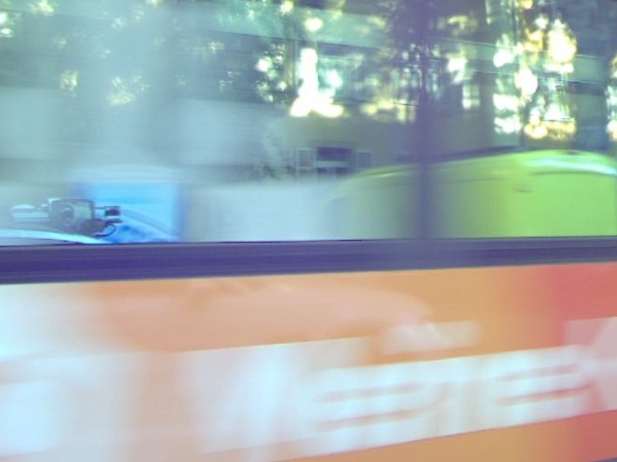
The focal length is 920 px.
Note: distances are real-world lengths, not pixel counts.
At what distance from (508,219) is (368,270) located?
553 millimetres

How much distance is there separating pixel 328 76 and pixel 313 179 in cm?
29

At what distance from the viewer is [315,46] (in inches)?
101

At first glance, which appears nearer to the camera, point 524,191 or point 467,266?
point 467,266

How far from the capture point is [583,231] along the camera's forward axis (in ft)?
9.98

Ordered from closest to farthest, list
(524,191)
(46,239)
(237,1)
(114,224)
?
1. (46,239)
2. (114,224)
3. (237,1)
4. (524,191)

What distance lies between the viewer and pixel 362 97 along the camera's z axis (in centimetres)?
276

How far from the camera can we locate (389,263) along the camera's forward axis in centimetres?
272

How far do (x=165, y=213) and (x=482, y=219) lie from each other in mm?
1012

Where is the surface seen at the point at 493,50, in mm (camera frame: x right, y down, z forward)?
(598, -561, 2917)

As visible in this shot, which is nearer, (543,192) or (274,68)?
(274,68)

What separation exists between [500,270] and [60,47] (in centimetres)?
151

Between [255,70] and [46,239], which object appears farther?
[255,70]

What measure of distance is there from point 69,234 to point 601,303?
1853mm

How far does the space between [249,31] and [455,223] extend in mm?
893

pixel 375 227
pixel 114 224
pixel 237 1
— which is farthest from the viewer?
pixel 375 227

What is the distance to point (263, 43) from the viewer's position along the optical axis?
2.54 meters

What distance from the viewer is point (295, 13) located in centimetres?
247

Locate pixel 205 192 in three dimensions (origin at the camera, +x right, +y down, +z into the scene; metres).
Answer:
(-0.28, -0.10, 2.45)

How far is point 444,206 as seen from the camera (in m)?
2.81

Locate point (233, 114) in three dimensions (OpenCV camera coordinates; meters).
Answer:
(-0.20, -0.30, 2.45)

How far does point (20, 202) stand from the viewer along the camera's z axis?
87.0 inches

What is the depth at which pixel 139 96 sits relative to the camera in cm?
234
